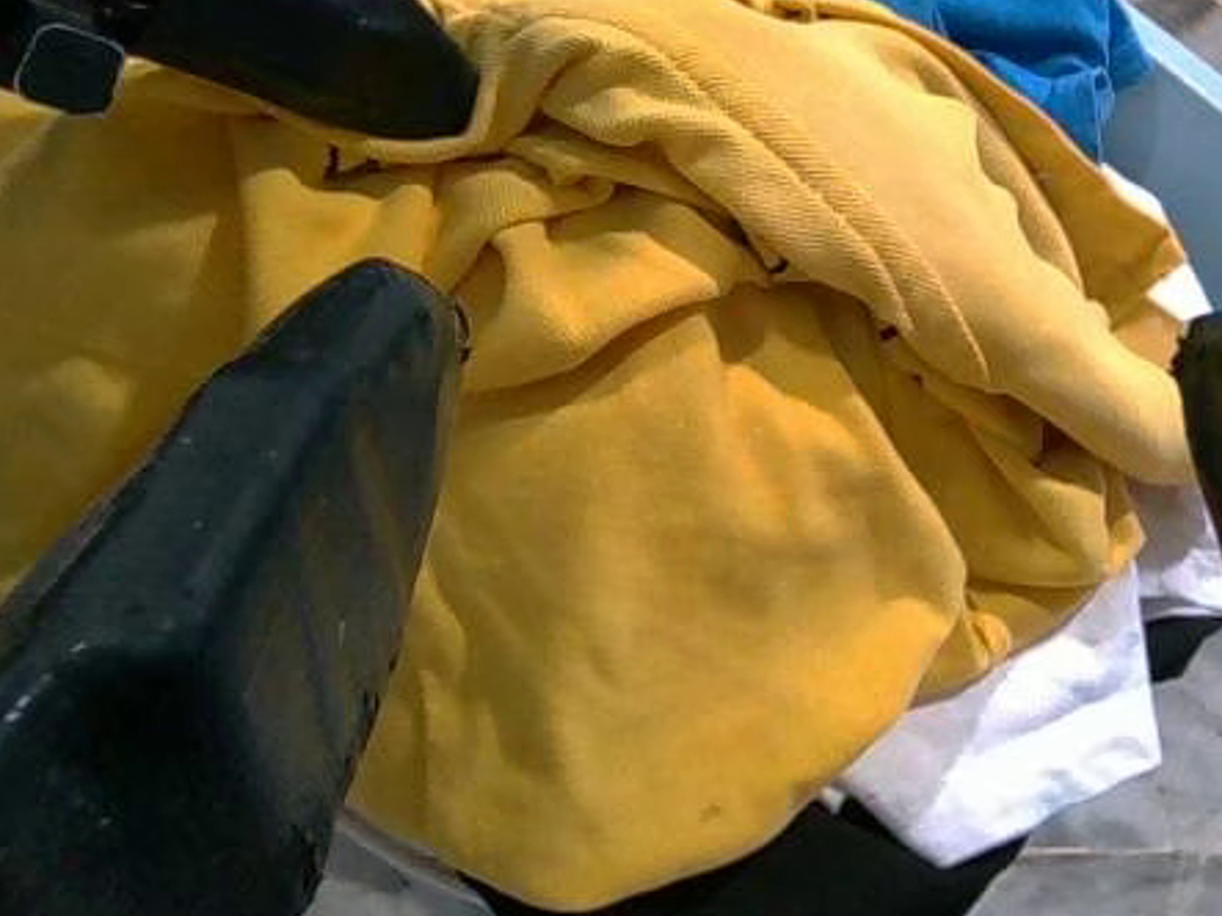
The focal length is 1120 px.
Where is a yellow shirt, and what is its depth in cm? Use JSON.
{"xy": [688, 484], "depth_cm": 21.4}
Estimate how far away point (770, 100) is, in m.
0.220
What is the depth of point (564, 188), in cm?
21.4
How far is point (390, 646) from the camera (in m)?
0.089
